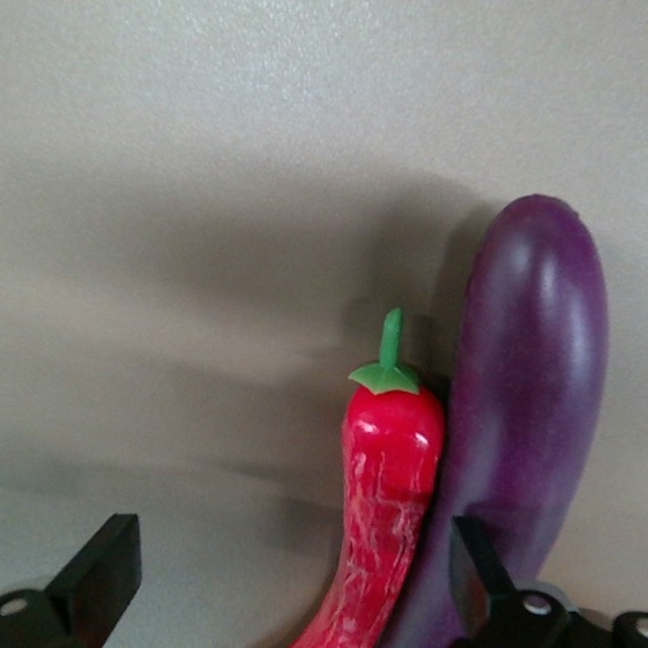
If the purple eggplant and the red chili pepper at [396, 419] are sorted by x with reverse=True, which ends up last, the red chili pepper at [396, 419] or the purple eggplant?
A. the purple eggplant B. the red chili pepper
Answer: B. the red chili pepper
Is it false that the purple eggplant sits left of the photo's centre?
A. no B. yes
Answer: B. yes
